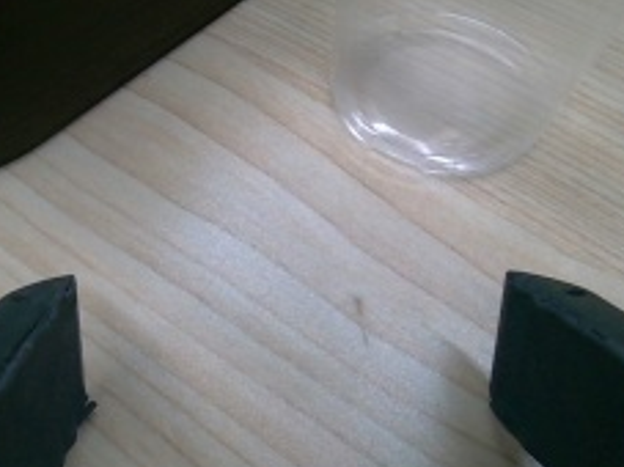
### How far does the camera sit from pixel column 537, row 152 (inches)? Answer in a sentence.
The depth of pixel column 537, row 152 is 5.5 in.

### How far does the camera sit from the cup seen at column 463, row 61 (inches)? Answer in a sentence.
The depth of the cup seen at column 463, row 61 is 4.4 in.

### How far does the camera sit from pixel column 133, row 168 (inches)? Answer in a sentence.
The depth of pixel column 133, row 168 is 4.9 in.

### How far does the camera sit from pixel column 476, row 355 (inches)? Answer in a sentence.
The depth of pixel column 476, row 355 is 4.4 in.

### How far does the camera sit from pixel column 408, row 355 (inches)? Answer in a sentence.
The depth of pixel column 408, row 355 is 4.3 in.

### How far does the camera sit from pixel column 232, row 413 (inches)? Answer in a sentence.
The depth of pixel column 232, row 413 is 3.9 in.

